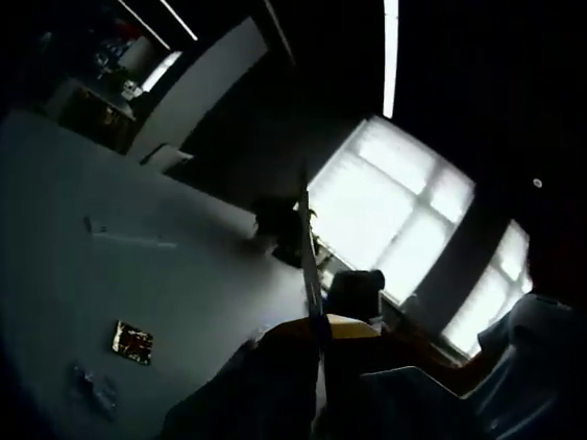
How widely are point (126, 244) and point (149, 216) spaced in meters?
0.209

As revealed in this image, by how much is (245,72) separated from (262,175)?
146.0 cm

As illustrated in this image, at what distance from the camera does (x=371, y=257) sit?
228.9 centimetres

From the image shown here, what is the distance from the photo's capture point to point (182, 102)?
211.0 cm

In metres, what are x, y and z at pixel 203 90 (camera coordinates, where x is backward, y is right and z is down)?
(-2.196, -1.127, -1.566)

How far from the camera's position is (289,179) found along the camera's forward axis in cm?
263.6

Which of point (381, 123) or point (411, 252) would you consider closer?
point (411, 252)

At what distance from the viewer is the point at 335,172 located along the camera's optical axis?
2.580 metres

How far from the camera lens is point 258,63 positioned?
2422mm

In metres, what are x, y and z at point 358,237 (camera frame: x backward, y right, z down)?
(-2.375, 0.715, 0.191)

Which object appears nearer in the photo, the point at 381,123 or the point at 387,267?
the point at 387,267

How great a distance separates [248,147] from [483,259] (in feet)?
10.907

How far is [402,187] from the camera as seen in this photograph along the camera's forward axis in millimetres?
2326

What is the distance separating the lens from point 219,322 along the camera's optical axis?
43.8 centimetres

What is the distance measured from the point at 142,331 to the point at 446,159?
120.27 inches

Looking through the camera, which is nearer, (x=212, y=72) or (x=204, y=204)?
(x=204, y=204)

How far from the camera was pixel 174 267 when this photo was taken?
0.493m

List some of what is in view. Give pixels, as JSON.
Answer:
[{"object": "sachet", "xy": [132, 341]}]
